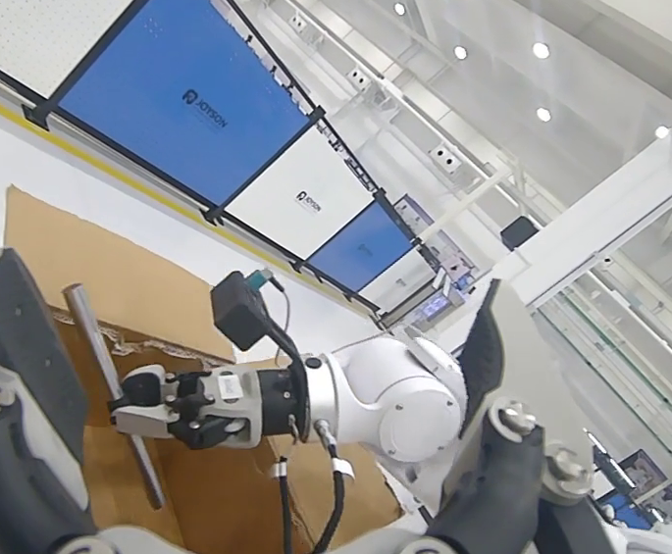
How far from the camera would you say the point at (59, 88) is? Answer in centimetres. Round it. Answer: 215 cm
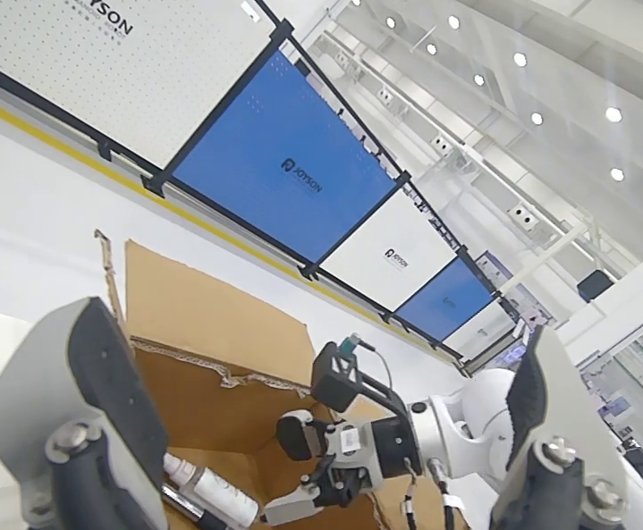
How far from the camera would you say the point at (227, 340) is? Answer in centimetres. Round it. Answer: 48 cm
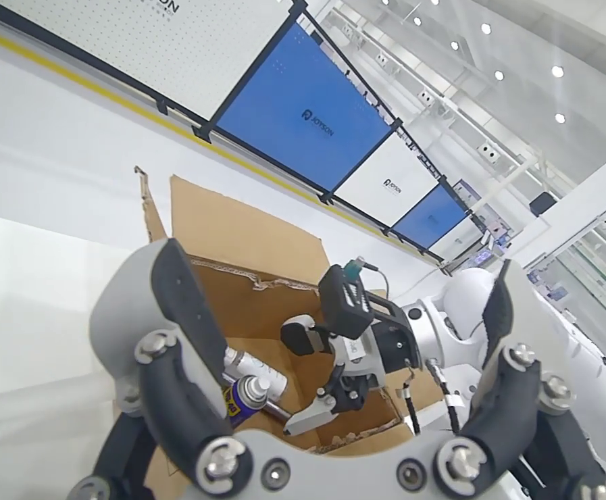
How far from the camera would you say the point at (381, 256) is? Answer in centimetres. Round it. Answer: 385 cm
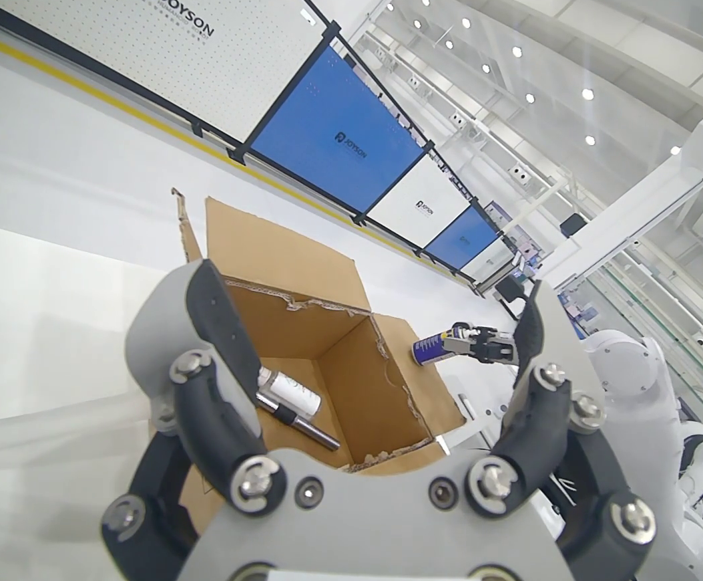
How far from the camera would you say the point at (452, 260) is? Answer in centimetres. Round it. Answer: 528 cm
